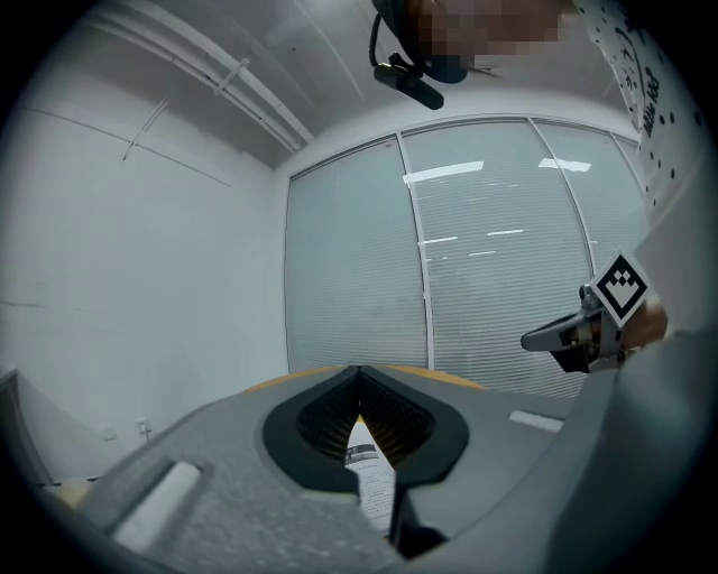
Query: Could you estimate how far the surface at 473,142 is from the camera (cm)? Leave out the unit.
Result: 85.8
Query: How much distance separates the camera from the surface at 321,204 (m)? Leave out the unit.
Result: 1.318
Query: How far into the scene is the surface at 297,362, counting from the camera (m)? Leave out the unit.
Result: 1.245
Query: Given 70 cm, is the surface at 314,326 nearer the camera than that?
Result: No
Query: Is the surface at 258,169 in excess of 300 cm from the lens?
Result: No
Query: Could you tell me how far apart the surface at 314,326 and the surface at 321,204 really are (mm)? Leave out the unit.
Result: 991
